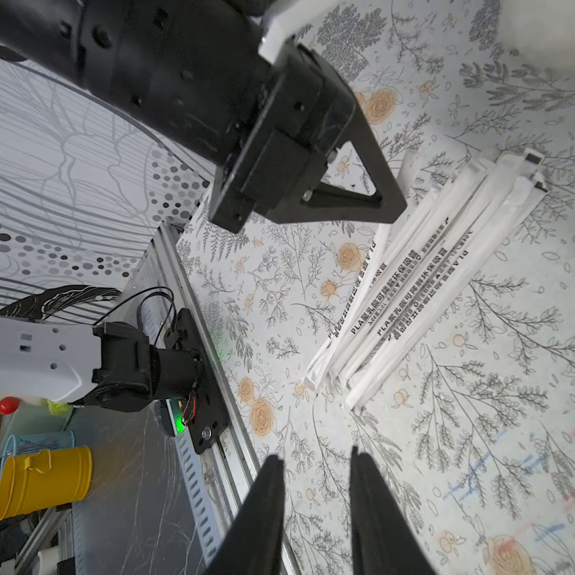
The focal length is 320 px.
What's the remaining forward stroke to the straws located at x=423, y=279 in m? Tell me briefly. -> Approximately 0.188 m.
sideways move needed to align with the straws located at x=423, y=279 in m? Tell me briefly. -> About 0.089 m right.
